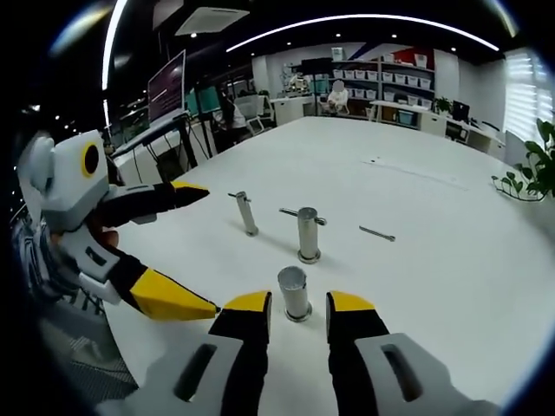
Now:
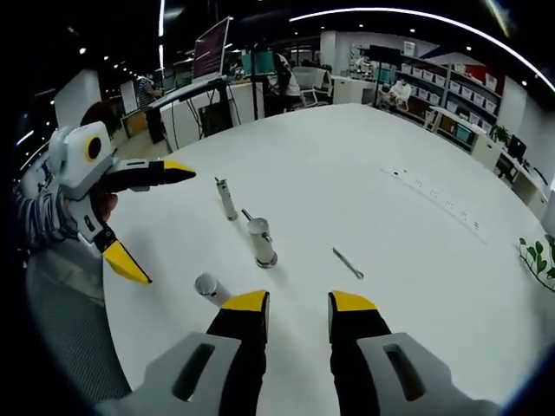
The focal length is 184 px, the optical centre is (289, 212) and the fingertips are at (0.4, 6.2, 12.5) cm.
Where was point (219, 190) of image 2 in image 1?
[239, 203]
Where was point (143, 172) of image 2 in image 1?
[149, 196]
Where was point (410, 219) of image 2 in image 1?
[403, 190]
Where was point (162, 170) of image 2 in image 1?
[172, 190]
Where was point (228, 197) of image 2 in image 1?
[248, 210]
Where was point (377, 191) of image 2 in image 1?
[366, 178]
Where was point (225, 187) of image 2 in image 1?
[245, 199]
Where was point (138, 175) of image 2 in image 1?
[143, 200]
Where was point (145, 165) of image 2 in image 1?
[149, 188]
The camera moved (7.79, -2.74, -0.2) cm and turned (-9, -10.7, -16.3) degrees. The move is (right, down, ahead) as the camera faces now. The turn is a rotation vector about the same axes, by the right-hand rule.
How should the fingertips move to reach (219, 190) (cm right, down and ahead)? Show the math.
Match in image 1: (239, 203)
Lens distortion: small
With the camera's turn undone = (239, 203) rotated by (9, 10.7, 16.3) degrees = (282, 166)
Parallax in x = 282 − 219 = 63 px
Pixels from centre = 282 − 289 = -7 px
Depth = (focal length × move right − pixels from centre × move ahead) ÷ parallax = (184 × 7.79 − (-7) × (-0.2)) ÷ 63 = (1433.36 − 1.4) ÷ 63 = 1431.96 ÷ 63 = 22.7 cm
Right of the camera ≈ -9.0 cm
Down from the camera ≈ -2.9 cm
Offset = (right, down, depth) − fingertips = (-9.0, -2.9, 22.7) − (0.4, 6.2, 12.5) = (-9.4, -9.1, 10.2) cm
Would the fingertips close on that exact spot? no
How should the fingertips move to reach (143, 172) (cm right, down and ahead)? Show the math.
Match in image 1: (149, 196)
Lens distortion: too large to triangulate
Estimated depth ≈ 17.2 cm
Right of the camera ≈ -18.1 cm
Down from the camera ≈ -4.9 cm
Offset = (right, down, depth) − fingertips = (-18.1, -4.9, 17.2) − (0.4, 6.2, 12.5) = (-18.5, -11.1, 4.7) cm
Would the fingertips close on that exact spot? no
